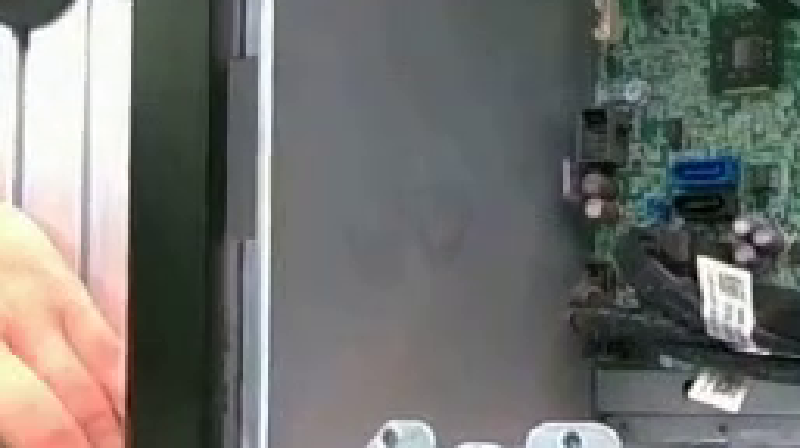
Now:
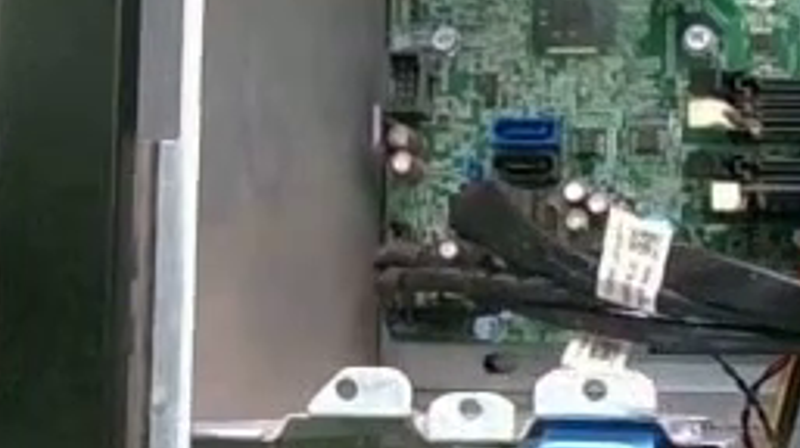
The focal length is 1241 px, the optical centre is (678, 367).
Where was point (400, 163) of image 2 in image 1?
[592, 209]
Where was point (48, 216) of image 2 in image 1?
[163, 306]
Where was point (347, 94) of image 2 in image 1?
[540, 152]
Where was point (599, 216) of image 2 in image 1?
[769, 248]
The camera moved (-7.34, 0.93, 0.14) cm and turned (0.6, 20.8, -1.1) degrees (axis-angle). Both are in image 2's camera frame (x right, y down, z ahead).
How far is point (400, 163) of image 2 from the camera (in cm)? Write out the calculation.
In image 1: (592, 209)
Lens distortion: small
Corrected for the turn = (592, 209) rotated by (-0.6, -20.8, 1.1) degrees = (109, 201)
Parallax in x = 109 - 400 = -291 px
Pixels from centre = 109 - 678 = -569 px
Depth = (focal length * move right - pixels from centre * move ahead) / parallax = (1241 * (-7.34) - (-569) * 0.14) / (-291) = (-9108.94 - (-79.66)) / (-291) = -9029.28 / (-291) = 31.0 cm
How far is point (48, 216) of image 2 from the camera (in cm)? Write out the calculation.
In image 1: (163, 306)
Lens distortion: small
Corrected for the turn = (163, 306) rotated by (-0.6, -20.8, 1.1) degrees = (-491, 287)
Parallax in x = -491 - 48 = -539 px
Pixels from centre = -491 - 678 = -1169 px
Depth = (focal length * move right - pixels from centre * move ahead) / parallax = (1241 * (-7.34) - (-1169) * 0.14) / (-539) = (-9108.94 - (-163.66)) / (-539) = -8945.28 / (-539) = 16.6 cm
